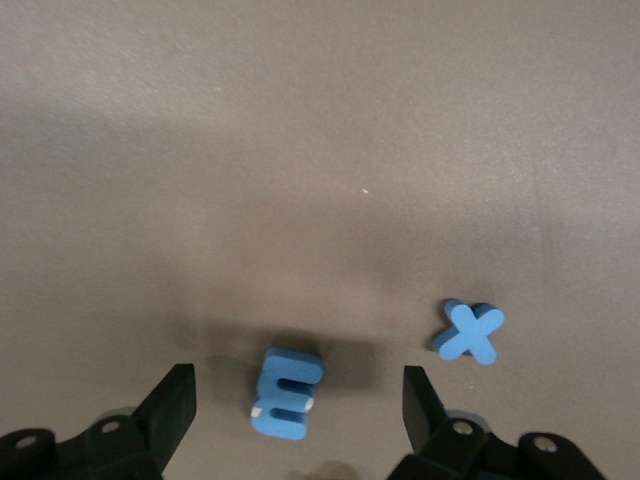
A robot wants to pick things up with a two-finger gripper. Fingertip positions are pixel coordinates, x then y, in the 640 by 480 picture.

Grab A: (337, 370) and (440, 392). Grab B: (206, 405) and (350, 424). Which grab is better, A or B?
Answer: B

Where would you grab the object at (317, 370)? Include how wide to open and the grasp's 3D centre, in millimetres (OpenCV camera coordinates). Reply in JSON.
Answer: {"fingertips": [[230, 380], [337, 400]], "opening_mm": 46, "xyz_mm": [-16, 61, 161]}

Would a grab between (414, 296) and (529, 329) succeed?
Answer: Yes

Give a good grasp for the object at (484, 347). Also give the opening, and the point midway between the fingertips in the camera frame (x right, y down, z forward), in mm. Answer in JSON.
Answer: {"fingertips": [[444, 403], [490, 250]], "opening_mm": 69, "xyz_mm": [59, 35, 159]}

